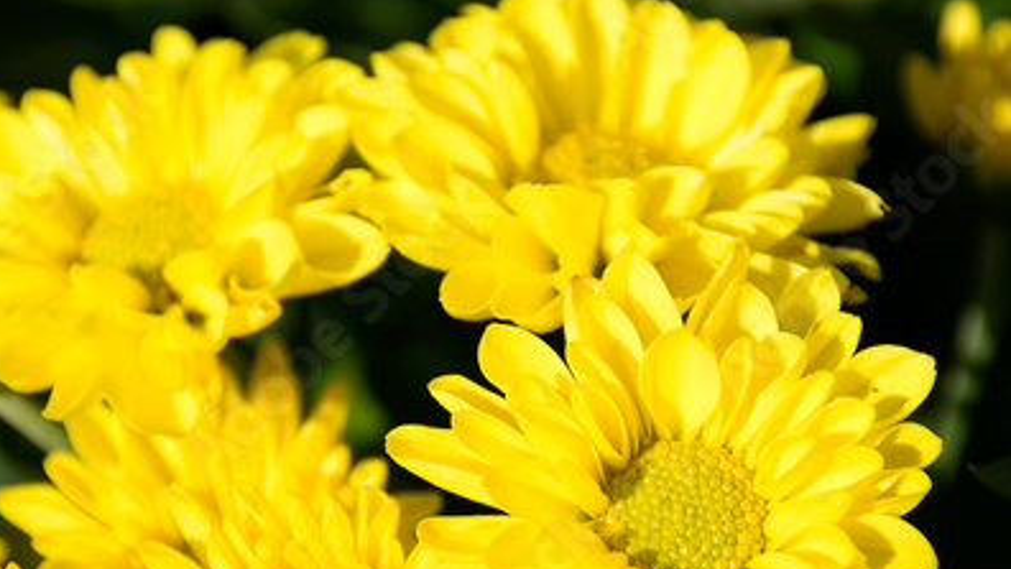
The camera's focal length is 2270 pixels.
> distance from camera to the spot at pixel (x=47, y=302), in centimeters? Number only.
21.9
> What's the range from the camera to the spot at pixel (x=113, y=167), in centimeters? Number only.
23.4
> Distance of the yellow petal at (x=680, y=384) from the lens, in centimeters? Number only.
20.4
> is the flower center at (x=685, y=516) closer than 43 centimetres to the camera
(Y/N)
Y
